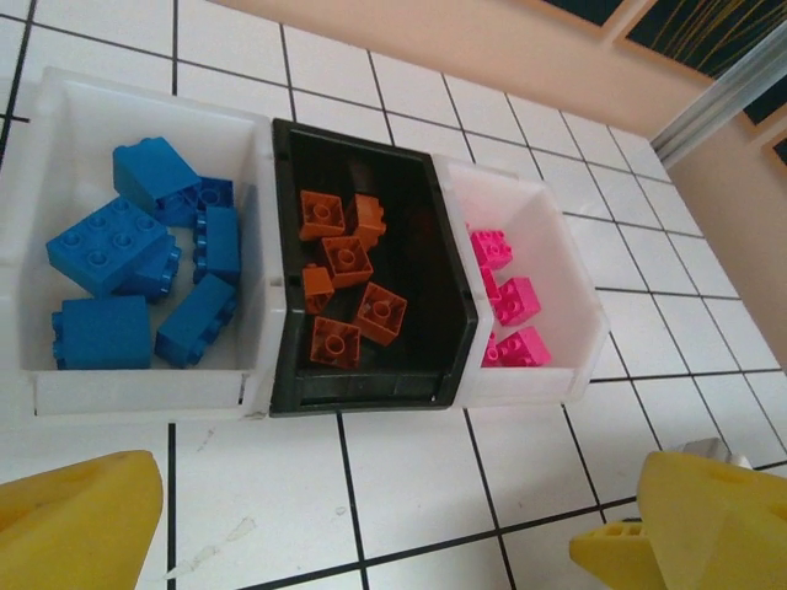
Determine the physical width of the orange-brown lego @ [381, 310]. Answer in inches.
That'd be about 1.3 in.

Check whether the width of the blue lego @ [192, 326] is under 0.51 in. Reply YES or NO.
NO

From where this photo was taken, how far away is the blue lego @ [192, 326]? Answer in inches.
The blue lego @ [192, 326] sits about 10.5 in away.

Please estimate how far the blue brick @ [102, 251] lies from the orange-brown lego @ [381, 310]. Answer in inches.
Best guess: 6.9 in.

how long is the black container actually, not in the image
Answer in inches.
I make the black container about 7.1 in.

